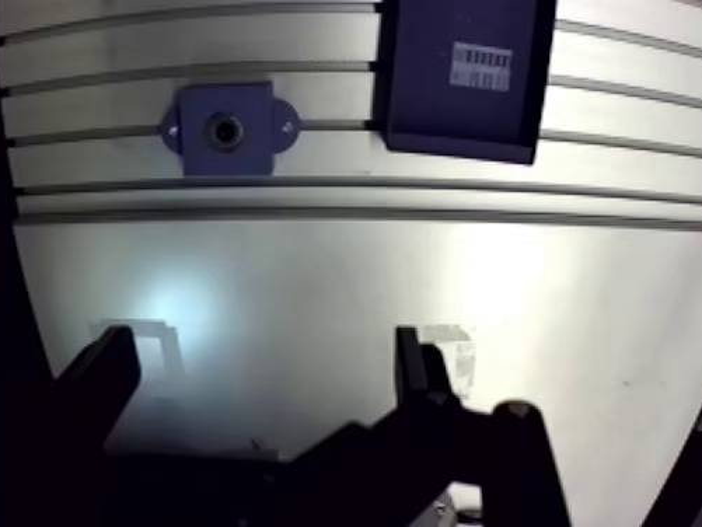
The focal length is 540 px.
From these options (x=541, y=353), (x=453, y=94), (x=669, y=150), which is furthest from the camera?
(x=541, y=353)

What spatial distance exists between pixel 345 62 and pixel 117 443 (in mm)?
493

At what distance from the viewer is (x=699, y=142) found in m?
0.442

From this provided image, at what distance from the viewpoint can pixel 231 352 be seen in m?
0.517

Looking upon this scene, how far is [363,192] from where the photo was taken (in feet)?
1.528

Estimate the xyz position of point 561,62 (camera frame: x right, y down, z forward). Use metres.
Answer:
(0.180, -0.174, 0.414)

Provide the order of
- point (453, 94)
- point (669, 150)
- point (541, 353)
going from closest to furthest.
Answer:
point (453, 94)
point (669, 150)
point (541, 353)

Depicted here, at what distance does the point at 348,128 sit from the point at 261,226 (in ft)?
0.370

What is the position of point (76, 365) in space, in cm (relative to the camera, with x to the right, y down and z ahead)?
(-7.8, 2.8, 13.7)

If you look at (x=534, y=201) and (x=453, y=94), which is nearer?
(x=453, y=94)

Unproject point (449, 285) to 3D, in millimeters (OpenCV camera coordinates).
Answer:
(90, 20, 491)

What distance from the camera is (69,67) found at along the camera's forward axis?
406mm

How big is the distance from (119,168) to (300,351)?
0.800 feet

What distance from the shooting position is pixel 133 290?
1.591ft

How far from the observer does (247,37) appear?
1.329 feet

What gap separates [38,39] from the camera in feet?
1.290

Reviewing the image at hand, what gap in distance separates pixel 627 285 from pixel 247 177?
0.381 meters

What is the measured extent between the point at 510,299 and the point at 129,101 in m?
0.393

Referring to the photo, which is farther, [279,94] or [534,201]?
[534,201]

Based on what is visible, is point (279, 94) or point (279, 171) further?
point (279, 171)

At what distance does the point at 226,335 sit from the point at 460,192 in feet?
0.844

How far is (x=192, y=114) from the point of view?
408 mm

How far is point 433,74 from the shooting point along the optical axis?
416mm
